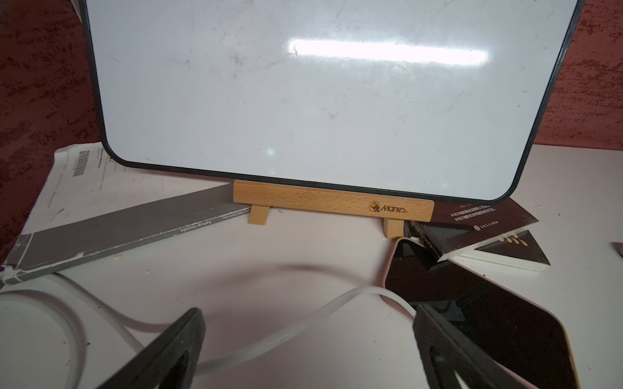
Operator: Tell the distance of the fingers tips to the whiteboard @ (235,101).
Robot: Roughly 7.1 inches.
